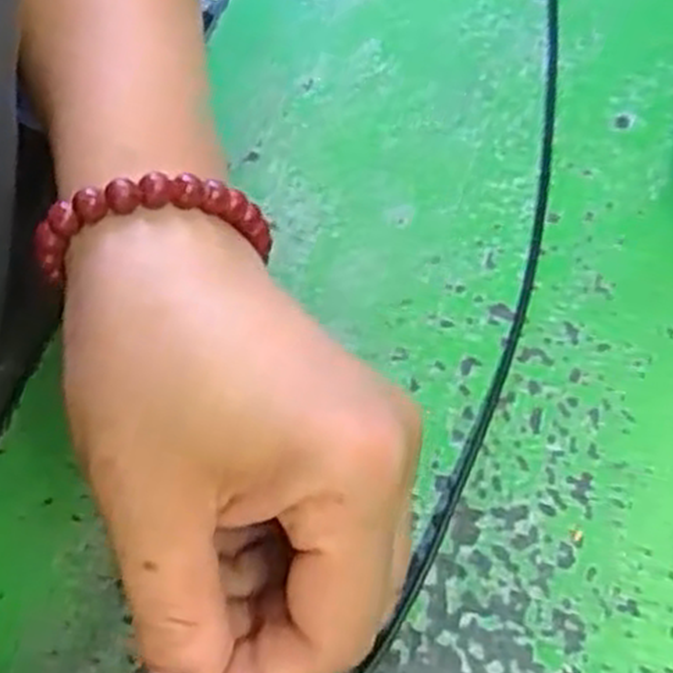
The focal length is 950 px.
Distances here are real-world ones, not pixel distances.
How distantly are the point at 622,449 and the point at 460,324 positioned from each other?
0.058 m

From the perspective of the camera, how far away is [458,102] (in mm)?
312

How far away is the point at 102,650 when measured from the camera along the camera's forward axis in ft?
0.886

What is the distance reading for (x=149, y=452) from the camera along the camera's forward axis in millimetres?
199

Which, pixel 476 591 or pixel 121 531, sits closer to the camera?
pixel 121 531

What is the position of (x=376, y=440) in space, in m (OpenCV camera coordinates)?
(0.008, 0.021, 0.201)

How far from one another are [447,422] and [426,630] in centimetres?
5.8

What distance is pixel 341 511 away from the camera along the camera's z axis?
19.8 centimetres

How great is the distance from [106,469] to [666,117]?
8.35 inches

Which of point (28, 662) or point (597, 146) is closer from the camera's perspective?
point (28, 662)

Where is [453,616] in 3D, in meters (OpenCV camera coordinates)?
(0.032, 0.076, 0.269)

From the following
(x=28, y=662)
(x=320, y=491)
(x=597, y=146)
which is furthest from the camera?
(x=597, y=146)

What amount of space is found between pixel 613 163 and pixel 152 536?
0.187 m

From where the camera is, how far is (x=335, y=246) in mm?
300

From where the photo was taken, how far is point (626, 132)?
0.306 metres

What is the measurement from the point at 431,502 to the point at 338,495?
0.278 feet

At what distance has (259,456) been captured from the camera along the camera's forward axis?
199 millimetres

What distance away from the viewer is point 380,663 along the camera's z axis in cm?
26.7

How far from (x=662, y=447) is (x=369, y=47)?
158 mm

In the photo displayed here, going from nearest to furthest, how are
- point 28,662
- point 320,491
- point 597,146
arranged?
1. point 320,491
2. point 28,662
3. point 597,146

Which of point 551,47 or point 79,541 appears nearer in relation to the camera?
point 79,541

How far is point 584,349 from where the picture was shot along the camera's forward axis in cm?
28.7

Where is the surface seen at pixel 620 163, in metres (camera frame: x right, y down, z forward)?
(0.090, -0.055, 0.303)
